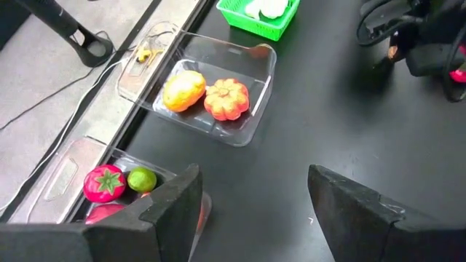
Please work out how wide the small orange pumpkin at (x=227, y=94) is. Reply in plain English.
Looks like 79 millimetres.
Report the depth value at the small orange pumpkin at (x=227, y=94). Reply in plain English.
418 millimetres or so.
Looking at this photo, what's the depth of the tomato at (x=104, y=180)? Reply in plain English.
Estimated at 409 millimetres.
